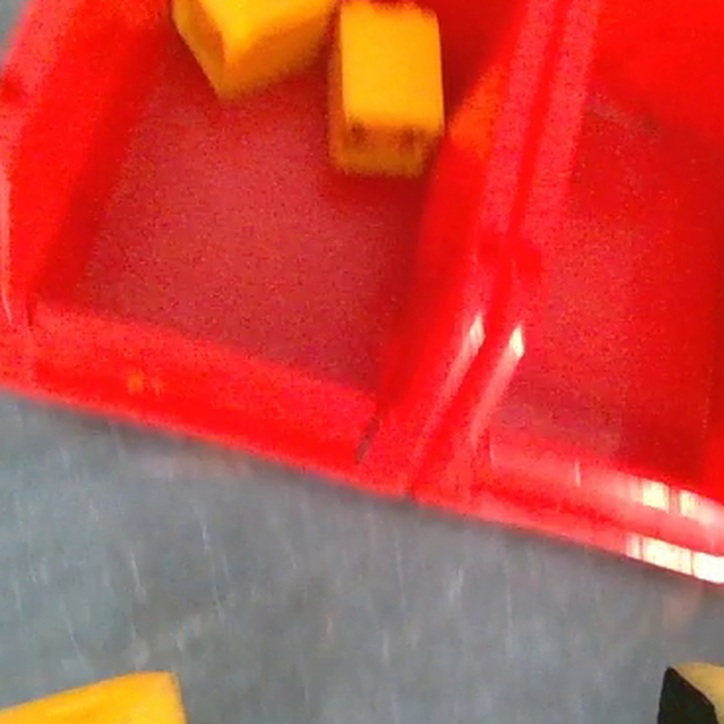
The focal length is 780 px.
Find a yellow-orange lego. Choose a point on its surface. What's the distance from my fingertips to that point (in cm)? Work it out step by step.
Where the fingertips would meet: pixel (415, 707), depth ≈ 9.4 cm
Yellow-orange lego: pixel (386, 105), depth ≈ 23.9 cm
Ahead = object depth − fingertip depth = 23.9 − 9.4 = 14.5 cm
Right of the fingertips ≈ -0.7 cm
Down from the fingertips ≈ -13.3 cm
Straight-line distance = √(ahead² + right² + down²) = √(14.5² + (-0.7)² + (-13.3)²) = 19.7 cm
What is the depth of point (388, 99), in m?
0.240
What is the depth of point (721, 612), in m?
0.276
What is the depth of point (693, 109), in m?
0.287
